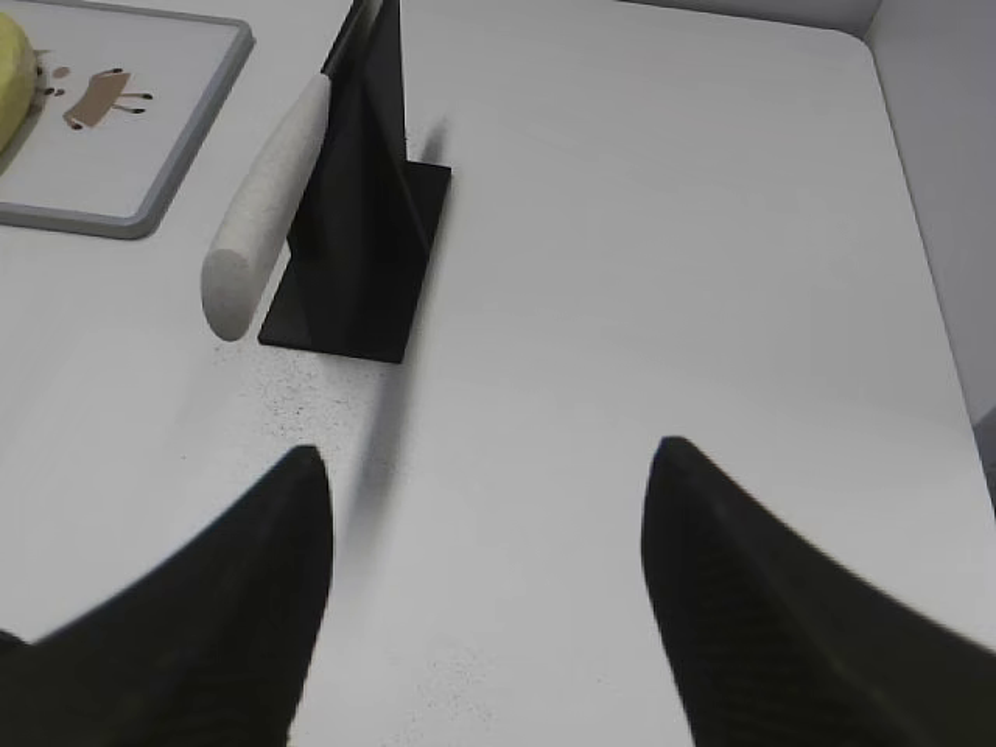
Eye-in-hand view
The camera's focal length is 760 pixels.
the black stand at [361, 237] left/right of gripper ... Left.
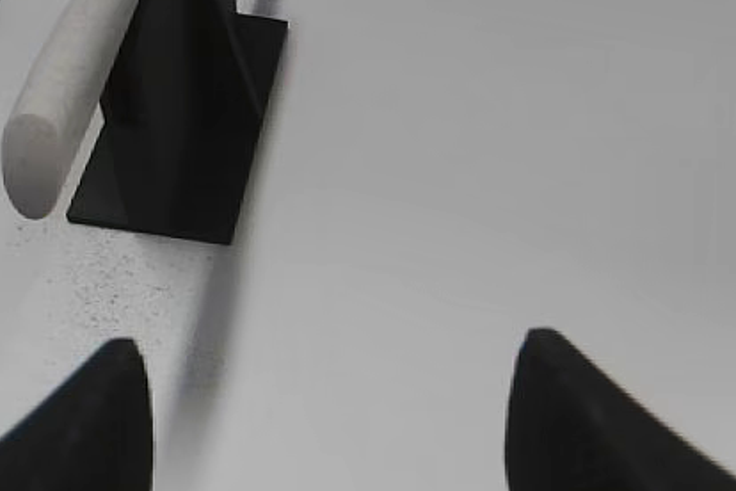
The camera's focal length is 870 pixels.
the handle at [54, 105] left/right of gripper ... Left.
